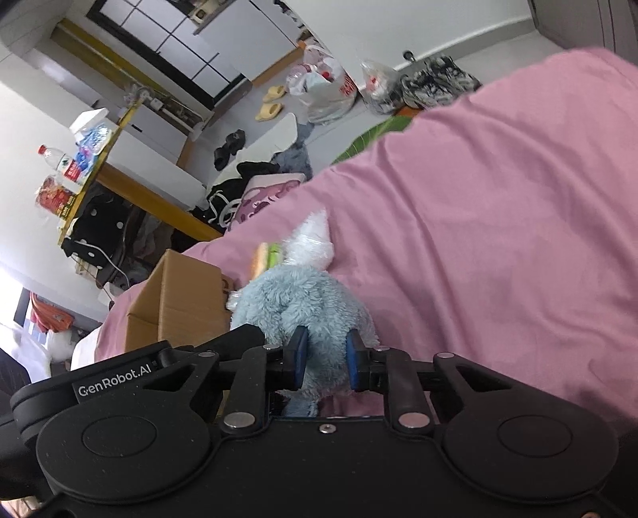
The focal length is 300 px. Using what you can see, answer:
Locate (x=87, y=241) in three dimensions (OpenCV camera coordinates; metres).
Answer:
(-1.070, -0.098, 0.998)

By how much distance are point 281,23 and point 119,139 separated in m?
1.39

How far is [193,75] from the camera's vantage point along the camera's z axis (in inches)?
89.13

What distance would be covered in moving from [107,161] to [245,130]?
934 millimetres

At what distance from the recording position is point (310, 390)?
134 mm

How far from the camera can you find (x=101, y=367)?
86 millimetres

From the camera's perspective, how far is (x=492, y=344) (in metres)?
0.16

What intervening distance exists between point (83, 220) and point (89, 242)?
104 mm

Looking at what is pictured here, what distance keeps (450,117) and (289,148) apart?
115.5 cm

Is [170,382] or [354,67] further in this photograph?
[354,67]

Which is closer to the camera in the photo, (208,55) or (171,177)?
(171,177)

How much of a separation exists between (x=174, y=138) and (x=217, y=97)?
25.49 inches

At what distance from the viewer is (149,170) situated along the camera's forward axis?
137.7 centimetres

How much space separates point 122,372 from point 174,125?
2975mm

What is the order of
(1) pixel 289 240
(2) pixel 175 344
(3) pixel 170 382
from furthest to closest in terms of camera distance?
(1) pixel 289 240
(2) pixel 175 344
(3) pixel 170 382

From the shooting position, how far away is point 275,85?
6.020ft

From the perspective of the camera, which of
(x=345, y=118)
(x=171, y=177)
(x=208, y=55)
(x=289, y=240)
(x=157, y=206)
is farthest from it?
(x=208, y=55)

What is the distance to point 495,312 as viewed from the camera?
0.17 m

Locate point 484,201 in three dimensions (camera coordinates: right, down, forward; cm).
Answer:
(12.0, -4.7, 20.1)

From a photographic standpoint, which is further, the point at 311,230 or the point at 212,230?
the point at 212,230

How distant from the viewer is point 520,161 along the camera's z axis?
186 mm

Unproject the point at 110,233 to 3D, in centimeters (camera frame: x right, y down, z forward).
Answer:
(-100.5, -13.7, 109.4)

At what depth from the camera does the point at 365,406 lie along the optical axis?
20.0 cm
